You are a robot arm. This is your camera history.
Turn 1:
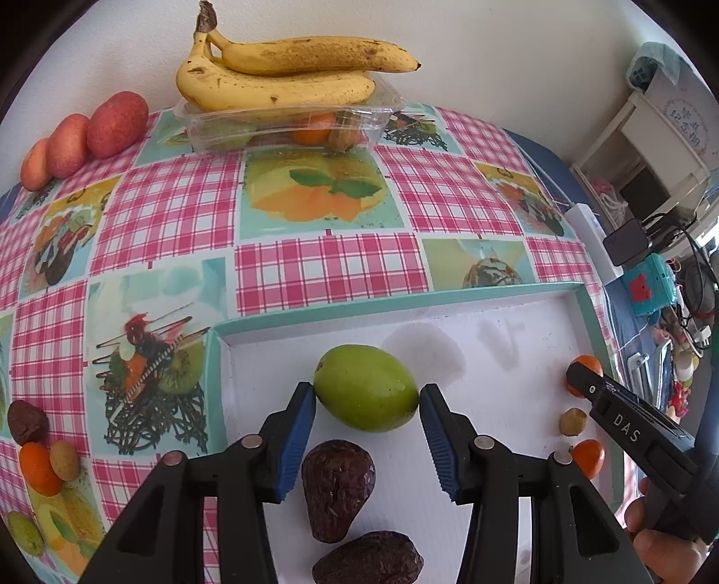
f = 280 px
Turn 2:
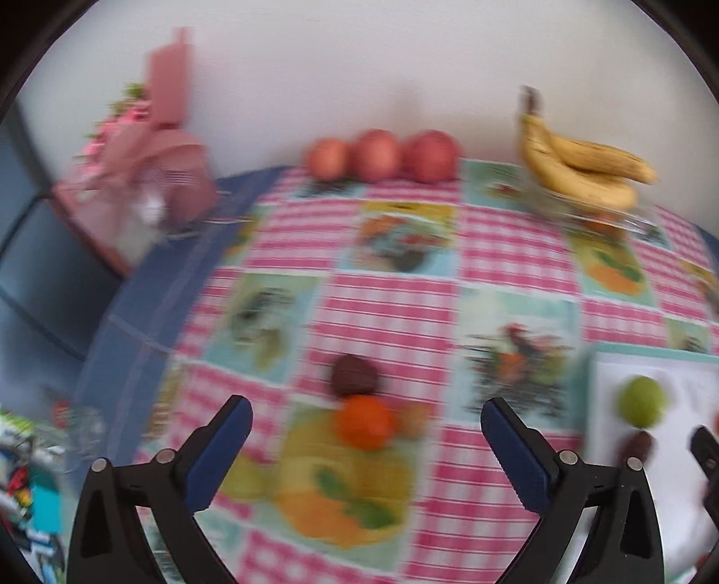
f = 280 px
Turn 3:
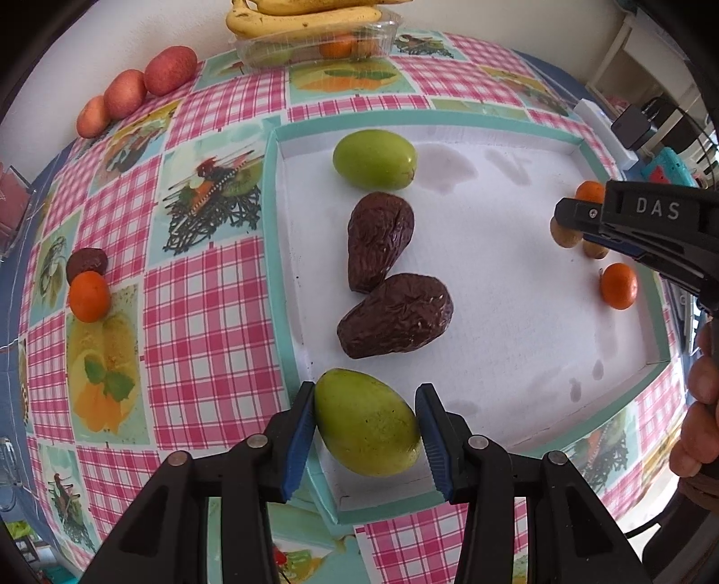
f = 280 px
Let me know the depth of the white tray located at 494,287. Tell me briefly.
About 6.1 inches from the camera.
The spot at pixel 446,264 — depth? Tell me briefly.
It's about 6.2 inches away.
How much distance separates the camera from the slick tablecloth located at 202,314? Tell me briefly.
The camera is 5.8 inches from the slick tablecloth located at 202,314.
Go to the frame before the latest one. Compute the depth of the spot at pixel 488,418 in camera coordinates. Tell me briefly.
3.9 inches or so.
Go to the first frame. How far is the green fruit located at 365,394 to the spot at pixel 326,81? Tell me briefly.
8.9 inches
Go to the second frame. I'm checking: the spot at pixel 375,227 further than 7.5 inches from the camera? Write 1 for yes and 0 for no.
1
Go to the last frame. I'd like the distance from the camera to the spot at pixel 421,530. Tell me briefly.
That's 4.9 inches.
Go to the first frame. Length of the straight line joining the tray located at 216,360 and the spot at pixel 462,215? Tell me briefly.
Just about 8.2 inches.
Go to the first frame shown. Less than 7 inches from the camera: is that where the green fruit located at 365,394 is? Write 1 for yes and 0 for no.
1
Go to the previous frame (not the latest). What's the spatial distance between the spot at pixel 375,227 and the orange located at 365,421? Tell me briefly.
Approximately 8.2 inches.
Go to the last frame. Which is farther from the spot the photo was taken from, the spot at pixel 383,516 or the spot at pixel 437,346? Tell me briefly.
The spot at pixel 437,346 lies farther out.
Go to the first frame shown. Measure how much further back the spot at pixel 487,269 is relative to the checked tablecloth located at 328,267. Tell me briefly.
The gap is 1.3 inches.
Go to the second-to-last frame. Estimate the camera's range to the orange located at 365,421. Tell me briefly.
Roughly 6.6 inches.
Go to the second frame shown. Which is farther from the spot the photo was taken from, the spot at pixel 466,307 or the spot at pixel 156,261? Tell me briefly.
The spot at pixel 156,261, by depth.
